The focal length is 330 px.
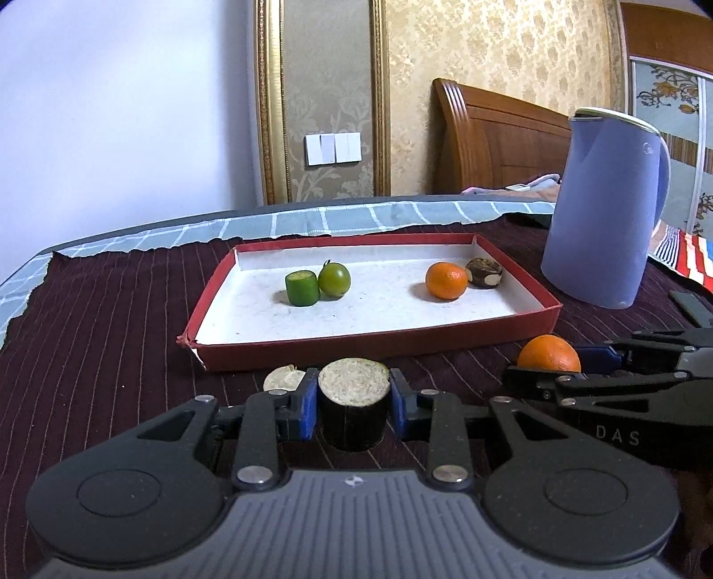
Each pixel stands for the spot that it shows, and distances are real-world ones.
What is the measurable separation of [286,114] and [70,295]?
0.705 meters

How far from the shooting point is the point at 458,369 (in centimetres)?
25.1

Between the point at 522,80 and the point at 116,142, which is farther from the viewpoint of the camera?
the point at 522,80

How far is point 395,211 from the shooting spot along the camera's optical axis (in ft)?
2.016

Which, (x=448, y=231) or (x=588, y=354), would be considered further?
(x=448, y=231)

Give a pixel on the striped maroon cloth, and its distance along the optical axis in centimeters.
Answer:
(110, 356), 25.9 centimeters

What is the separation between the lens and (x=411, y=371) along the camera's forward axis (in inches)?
9.80

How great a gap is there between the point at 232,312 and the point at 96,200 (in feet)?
2.594

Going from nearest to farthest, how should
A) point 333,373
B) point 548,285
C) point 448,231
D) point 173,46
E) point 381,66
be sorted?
point 333,373 → point 548,285 → point 448,231 → point 173,46 → point 381,66

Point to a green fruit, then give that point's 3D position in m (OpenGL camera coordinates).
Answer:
(333,279), at (-0.019, 0.016, -0.332)

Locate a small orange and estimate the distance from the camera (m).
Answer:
[445,279], 0.323 m

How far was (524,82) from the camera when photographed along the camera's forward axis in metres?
1.204

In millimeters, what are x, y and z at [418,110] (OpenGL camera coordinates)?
(231, 655, -1033)

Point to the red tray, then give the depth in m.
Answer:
[379, 345], 0.248 m

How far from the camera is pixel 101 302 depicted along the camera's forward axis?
1.138 ft

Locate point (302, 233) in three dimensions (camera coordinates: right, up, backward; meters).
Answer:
(-0.082, 0.102, -0.531)

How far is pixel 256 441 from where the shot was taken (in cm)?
7.3

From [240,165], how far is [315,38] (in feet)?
1.449

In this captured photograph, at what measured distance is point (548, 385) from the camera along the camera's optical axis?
0.151 meters

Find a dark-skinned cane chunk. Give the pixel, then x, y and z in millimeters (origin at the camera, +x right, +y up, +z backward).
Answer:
(352,408), at (0, -43, -124)

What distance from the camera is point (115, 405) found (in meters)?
0.208

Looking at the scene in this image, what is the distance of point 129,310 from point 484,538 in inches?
16.05

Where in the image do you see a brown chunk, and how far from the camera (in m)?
(485, 272), 0.346 m
